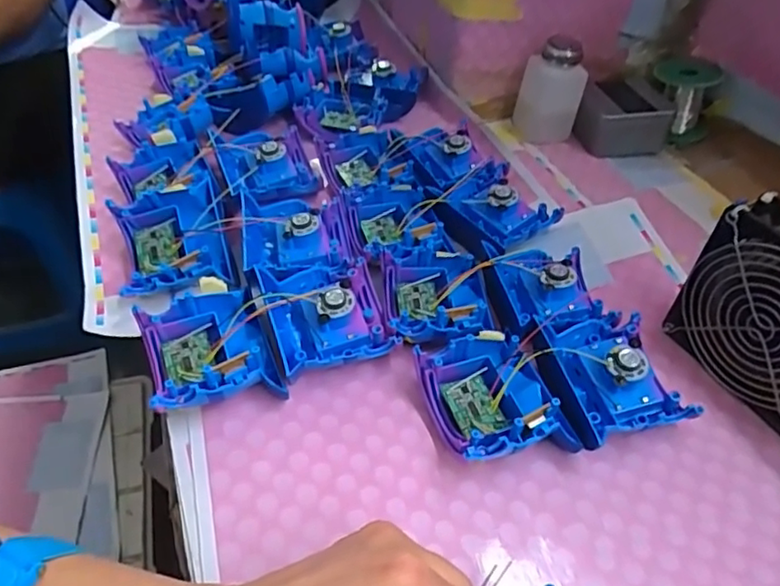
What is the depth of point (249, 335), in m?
0.39
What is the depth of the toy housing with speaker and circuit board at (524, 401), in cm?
39.3
